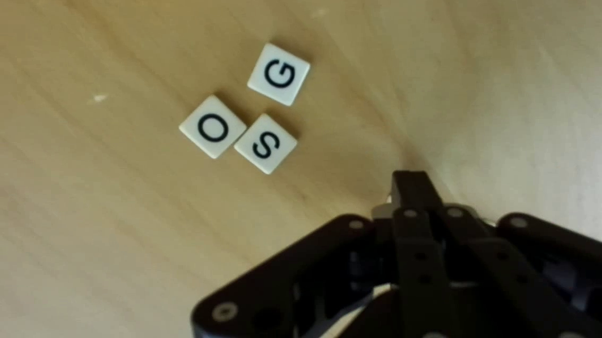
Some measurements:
The tile at pixel (213, 127) has a depth from the camera of fifteen centimetres.
The width across the tile at pixel (213, 127) works out to two centimetres.
